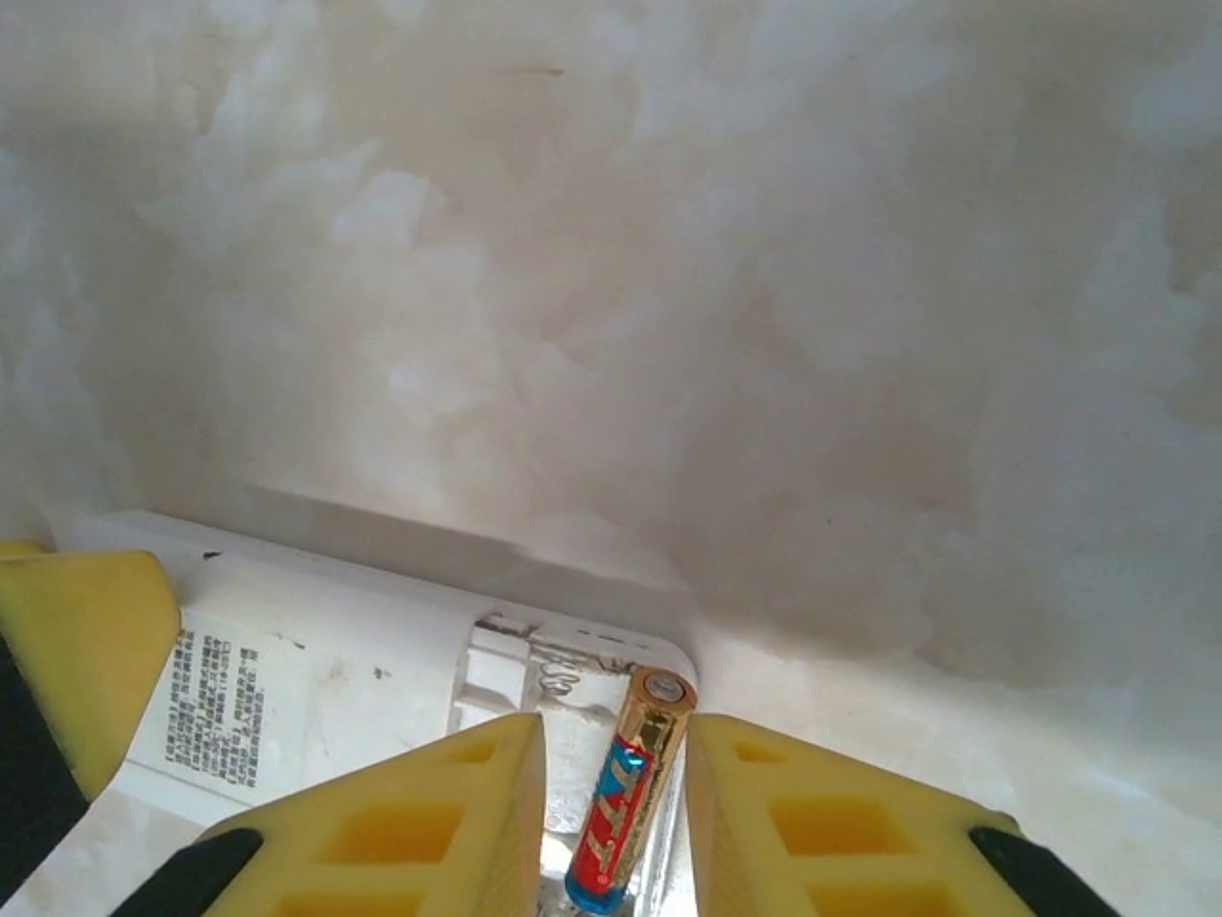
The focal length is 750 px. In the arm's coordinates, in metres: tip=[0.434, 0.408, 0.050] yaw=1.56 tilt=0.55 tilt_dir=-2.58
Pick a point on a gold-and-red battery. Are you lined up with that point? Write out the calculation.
Gold-and-red battery: pixel (659, 702)
Going straight down, the gripper lands at: (657, 703)
Gap right in the picture ≈ 0.000 m
Gap up in the picture ≈ 0.000 m
Picture right, in the arm's axes = (cos(yaw), sin(yaw)) = (cos(1.56), sin(1.56)) = (0.011, 1.000)
Picture up, in the arm's axes = (-sin(yaw), cos(yaw)) = (-1.000, 0.011)
Move = gap right × picture right + gap up × picture up = 0.000 × (0.011, 1.000) + 0.000 × (-1.000, 0.011) = (0.000, 0.000) m
New position = tip + move = (0.434, 0.408) + (0.000, 0.000) = (0.434, 0.408) m
Length of the move = √(0.000² + 0.000²) = 0.000 m
Lined up (within 0.02 m)? 0.000 < 0.02, so yes
